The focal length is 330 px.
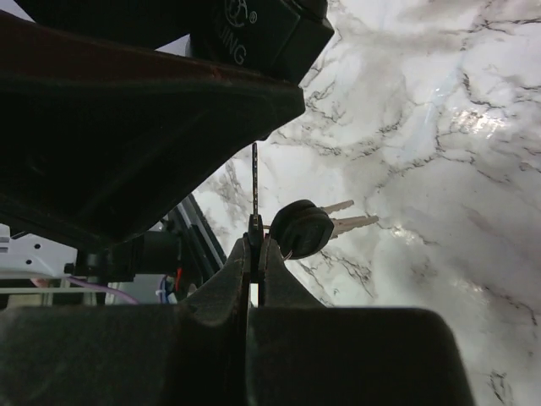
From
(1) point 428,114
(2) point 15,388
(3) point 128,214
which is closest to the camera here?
(2) point 15,388

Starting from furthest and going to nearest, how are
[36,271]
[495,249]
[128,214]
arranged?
[36,271]
[495,249]
[128,214]

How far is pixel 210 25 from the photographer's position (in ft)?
0.39

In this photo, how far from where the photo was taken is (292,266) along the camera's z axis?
11.23 inches

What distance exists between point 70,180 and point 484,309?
7.18 inches

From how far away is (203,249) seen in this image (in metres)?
0.44

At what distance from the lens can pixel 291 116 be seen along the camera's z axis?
0.11 m

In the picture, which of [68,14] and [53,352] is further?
[68,14]

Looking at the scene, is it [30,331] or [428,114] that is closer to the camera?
[30,331]

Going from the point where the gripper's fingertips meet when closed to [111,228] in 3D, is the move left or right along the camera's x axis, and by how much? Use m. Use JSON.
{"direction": "left", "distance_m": 0.045}

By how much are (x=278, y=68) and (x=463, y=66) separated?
134mm

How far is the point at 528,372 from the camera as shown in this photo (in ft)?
0.47

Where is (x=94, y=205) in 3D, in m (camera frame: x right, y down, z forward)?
(-0.051, 0.000, 0.094)

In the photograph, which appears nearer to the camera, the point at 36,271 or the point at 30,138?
the point at 30,138

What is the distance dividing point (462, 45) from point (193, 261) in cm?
37.4

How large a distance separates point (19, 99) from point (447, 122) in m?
0.19

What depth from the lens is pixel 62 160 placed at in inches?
3.40

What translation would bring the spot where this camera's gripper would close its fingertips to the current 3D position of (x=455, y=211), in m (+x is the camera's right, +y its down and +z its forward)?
(0.104, -0.016, 0.028)

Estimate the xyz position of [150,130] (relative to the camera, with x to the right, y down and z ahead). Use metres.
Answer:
(-0.034, -0.020, 0.091)

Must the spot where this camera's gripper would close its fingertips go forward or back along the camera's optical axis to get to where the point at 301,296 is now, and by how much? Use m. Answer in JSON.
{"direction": "back", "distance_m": 0.064}

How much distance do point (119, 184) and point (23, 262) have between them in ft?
1.14

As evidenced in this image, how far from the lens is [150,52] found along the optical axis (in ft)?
0.26

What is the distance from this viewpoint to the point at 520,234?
0.15m

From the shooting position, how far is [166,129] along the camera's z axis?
92mm

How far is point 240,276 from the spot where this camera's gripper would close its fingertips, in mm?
49

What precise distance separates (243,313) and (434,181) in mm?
156

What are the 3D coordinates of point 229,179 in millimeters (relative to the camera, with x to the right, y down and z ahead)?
(-52, -30, 402)
